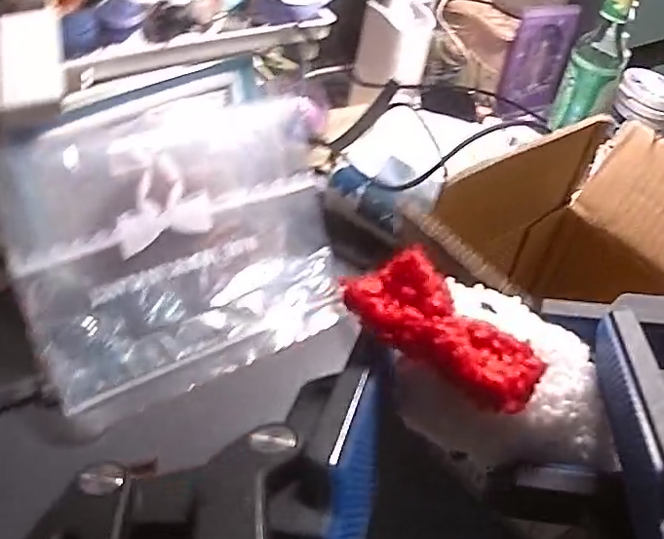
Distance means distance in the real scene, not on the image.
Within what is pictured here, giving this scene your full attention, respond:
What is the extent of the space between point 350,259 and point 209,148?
139 millimetres

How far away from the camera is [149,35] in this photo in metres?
0.354

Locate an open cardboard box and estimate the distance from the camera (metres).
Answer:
(631, 234), 0.329 metres

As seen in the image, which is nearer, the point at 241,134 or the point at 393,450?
the point at 393,450

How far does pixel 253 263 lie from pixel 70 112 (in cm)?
15.7

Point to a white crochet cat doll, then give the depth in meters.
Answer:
[505,396], 0.101 meters

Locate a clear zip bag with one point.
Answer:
(171,254)

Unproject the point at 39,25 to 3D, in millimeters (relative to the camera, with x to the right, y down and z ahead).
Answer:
(-176, -125, 294)

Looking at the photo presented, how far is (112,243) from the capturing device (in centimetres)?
35.5

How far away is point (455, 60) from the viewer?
593mm

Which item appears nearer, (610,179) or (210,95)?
(610,179)

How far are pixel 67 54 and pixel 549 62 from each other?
0.492 metres

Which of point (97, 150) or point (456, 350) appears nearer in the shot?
point (456, 350)

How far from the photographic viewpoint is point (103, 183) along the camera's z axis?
34.8cm

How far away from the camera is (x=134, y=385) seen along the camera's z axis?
0.357 meters

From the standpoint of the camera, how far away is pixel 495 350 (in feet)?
0.352

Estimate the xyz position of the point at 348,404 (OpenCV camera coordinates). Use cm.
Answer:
(0.2, 2.3, 10.0)

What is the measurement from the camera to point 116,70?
1.130ft

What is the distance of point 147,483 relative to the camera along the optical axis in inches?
3.53

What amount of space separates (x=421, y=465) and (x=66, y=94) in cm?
30.3

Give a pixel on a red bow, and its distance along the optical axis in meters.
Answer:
(449, 335), 0.108 meters
